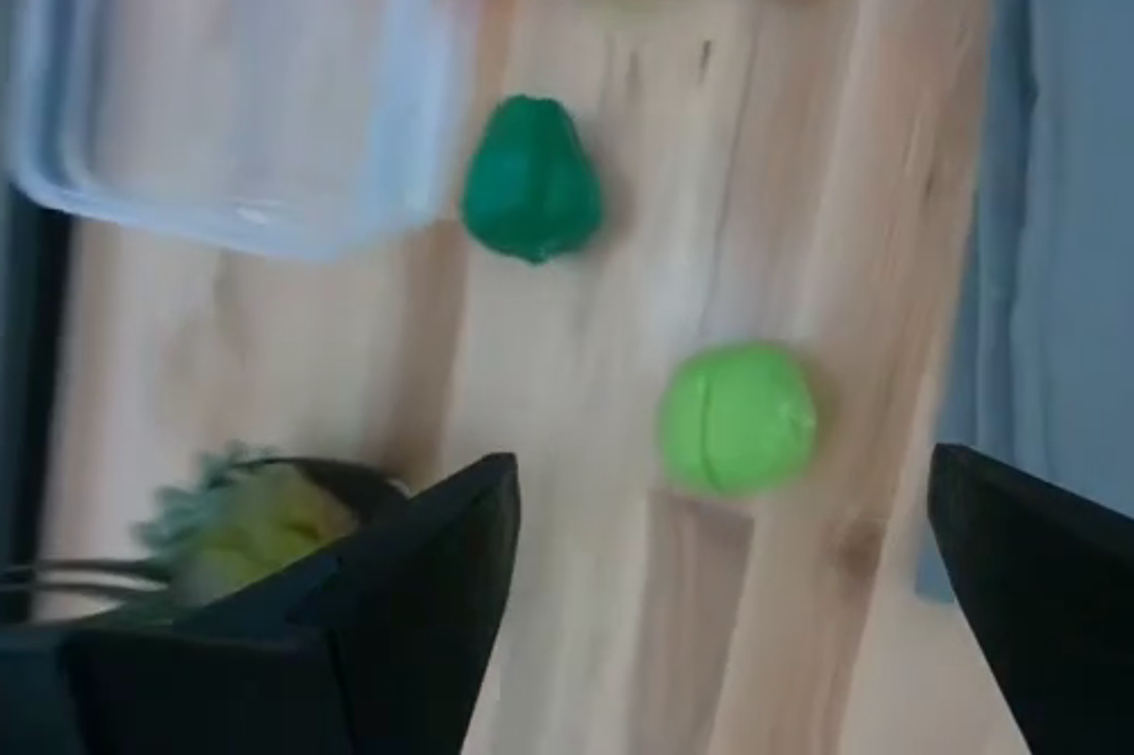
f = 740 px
Which of the light green round fruit at column 737, row 417 or the dark green fruit at column 528, row 178 could be slid right, as the camera sees it, without getting any closer to the other?
(A) the light green round fruit
(B) the dark green fruit
A
If you stood facing the lens, would the light green round fruit at column 737, row 417 be on your right compared to the dark green fruit at column 528, row 178?
(A) yes
(B) no
B
Suppose the image is rotated 180 degrees. Which of the dark green fruit at column 528, row 178 or the light green round fruit at column 737, row 417 would end up nearer the top edge?
(A) the dark green fruit
(B) the light green round fruit
B
